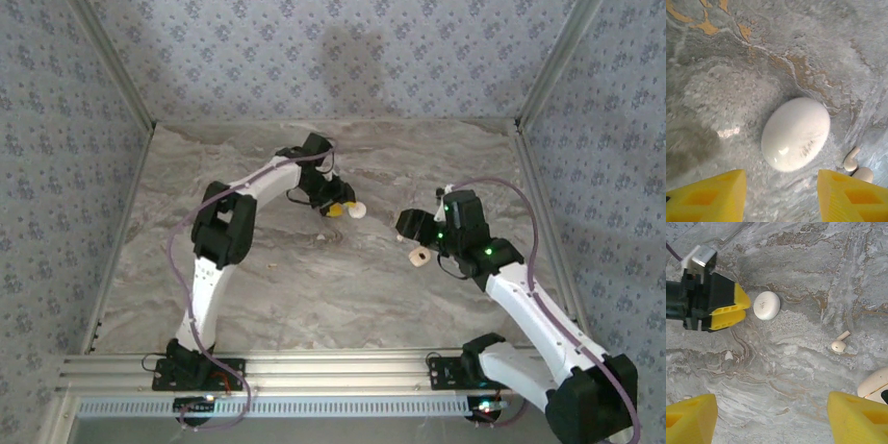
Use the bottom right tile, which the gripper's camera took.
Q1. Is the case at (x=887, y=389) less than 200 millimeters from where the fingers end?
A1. yep

